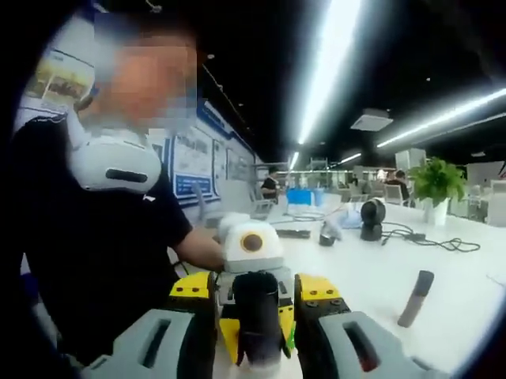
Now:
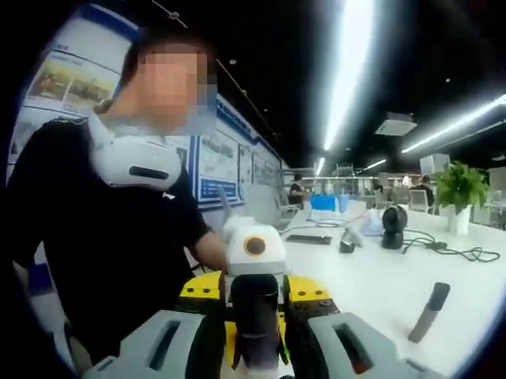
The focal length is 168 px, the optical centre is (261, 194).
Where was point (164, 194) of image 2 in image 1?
[144, 197]
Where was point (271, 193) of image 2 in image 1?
[246, 188]
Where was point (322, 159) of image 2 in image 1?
[297, 153]
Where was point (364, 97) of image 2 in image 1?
[341, 93]
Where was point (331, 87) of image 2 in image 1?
[308, 82]
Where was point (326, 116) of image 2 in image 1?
[301, 111]
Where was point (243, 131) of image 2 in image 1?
[217, 126]
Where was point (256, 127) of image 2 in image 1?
[230, 122]
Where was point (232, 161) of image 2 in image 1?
[206, 157]
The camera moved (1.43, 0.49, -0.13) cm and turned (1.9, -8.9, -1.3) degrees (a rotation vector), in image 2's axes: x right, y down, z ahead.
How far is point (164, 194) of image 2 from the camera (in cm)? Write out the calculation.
In image 1: (144, 197)
Lens distortion: too large to triangulate
Estimated depth ~ 32.3 cm
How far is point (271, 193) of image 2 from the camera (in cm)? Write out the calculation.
In image 1: (246, 188)
Lens distortion: small
Corrected for the turn = (246, 188) rotated by (-1.9, 8.9, 1.3) degrees = (272, 194)
Parallax in x = 272 - 271 = 1 px, too small to triangulate
Estimated depth ~ 161.2 cm
